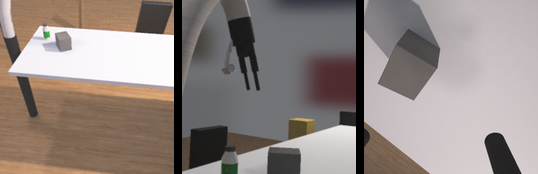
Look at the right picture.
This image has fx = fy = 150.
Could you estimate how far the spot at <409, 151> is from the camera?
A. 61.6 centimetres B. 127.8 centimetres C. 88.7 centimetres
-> A
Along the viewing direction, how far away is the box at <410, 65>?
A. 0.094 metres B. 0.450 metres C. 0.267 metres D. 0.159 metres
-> C
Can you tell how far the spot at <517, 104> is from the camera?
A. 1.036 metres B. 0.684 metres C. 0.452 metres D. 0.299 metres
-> C
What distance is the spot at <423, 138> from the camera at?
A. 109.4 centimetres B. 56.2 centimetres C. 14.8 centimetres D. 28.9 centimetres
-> B
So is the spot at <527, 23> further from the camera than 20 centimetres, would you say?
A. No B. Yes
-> B
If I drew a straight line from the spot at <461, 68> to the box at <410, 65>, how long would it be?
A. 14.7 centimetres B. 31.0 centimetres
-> A
